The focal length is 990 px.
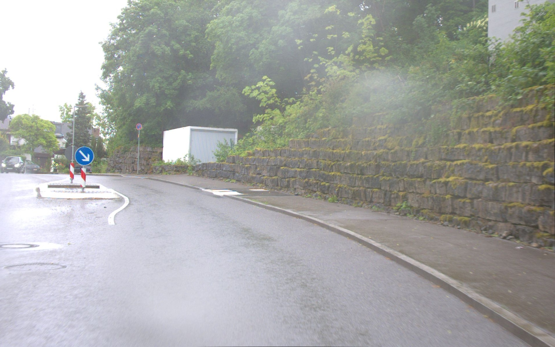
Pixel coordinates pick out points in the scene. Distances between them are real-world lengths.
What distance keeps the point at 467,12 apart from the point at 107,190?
2361cm

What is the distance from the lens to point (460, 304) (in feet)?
34.0

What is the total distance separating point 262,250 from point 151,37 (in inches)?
1860

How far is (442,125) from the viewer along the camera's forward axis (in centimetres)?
2311

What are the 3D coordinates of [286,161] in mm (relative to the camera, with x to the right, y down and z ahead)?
(426, -311, 38018)

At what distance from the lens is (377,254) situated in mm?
15735

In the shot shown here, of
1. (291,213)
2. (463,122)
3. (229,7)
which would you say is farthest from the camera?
(229,7)

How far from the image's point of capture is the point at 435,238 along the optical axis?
17697 millimetres

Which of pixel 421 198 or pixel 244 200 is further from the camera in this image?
pixel 244 200

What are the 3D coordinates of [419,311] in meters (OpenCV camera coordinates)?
(1.45, 1.42, 10.00)

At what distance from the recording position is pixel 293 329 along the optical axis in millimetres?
8805

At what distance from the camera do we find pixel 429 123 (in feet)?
82.3

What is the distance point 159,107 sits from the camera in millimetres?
62595

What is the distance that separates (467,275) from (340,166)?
19.0 m

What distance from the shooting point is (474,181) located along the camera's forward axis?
2001 cm

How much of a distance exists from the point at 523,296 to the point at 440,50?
3656 cm

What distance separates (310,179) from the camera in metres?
34.7

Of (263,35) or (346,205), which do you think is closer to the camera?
(346,205)

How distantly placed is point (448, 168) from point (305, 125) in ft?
56.5

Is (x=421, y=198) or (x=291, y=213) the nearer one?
(x=421, y=198)

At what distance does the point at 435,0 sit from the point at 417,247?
4023 centimetres

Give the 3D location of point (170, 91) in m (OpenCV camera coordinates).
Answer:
(-7.23, -5.39, 68.51)

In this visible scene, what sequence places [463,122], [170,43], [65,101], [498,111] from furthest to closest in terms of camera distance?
[170,43], [65,101], [463,122], [498,111]
